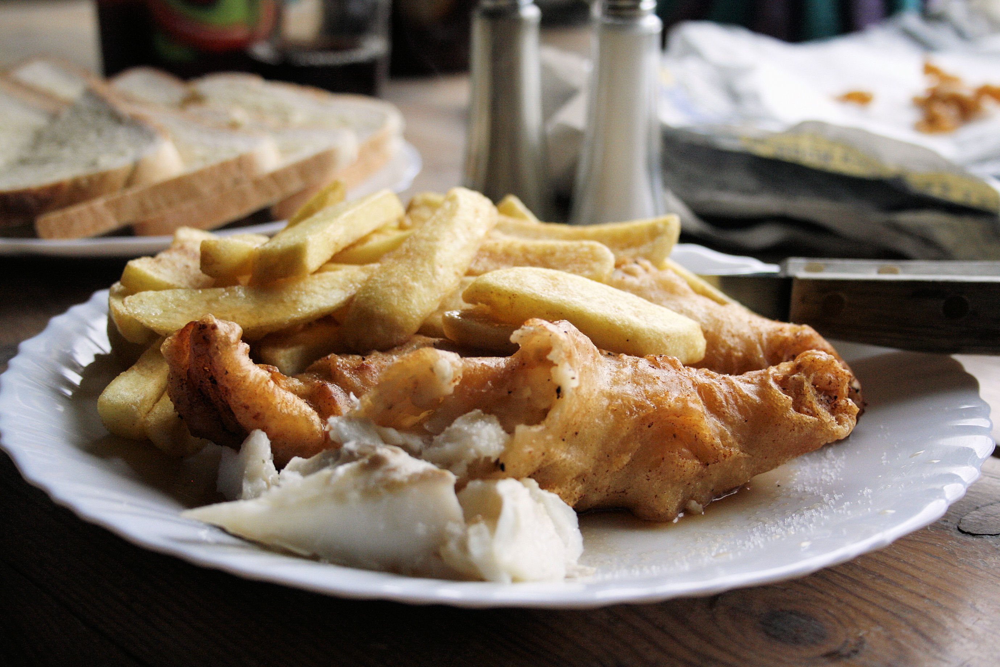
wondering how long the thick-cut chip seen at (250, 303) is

6.4 centimetres.

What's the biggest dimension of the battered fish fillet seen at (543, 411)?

17.3 centimetres.

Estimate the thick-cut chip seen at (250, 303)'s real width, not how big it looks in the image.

1.4 centimetres.

